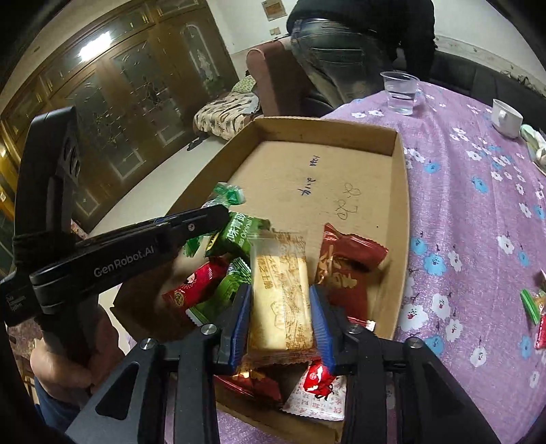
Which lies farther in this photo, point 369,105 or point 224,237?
point 369,105

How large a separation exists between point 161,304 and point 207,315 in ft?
0.232

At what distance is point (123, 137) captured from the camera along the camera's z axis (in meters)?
1.859

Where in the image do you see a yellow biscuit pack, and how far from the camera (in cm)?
[283,307], 10.7 cm

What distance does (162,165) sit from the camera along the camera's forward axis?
7.433ft

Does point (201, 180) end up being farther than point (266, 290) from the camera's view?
Yes

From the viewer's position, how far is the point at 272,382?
0.108 m

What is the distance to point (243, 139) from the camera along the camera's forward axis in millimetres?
263

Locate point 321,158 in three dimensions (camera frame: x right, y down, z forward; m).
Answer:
(0.053, -0.091, 0.239)

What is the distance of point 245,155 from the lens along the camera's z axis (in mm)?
269

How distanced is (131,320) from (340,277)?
174 millimetres

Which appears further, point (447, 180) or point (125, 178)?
point (125, 178)

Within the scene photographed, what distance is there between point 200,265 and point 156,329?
0.075m

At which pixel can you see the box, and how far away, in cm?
(403, 212), 14.2 cm

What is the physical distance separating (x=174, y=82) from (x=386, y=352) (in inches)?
121.80

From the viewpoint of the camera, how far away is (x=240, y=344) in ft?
0.247

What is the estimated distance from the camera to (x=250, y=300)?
4.18 inches

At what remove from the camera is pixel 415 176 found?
0.637 ft

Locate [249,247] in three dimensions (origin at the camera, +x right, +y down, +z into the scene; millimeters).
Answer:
(-19, 9, 142)
